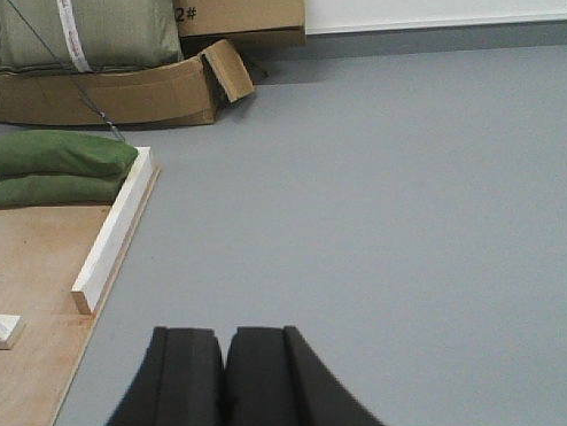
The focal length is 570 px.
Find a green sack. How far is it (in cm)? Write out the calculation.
Location: (32, 150)
Edge pixels: (54, 129), (54, 171)
Size in pixels = 171 − 129 = 42 px
Actual size ≈ 13.2 cm
Depth = focal length × actual size / size in pixels = 570 × 13.2 / 42 = 179.1 cm
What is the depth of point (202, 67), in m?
2.008
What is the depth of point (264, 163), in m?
1.868
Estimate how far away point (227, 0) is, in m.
2.145
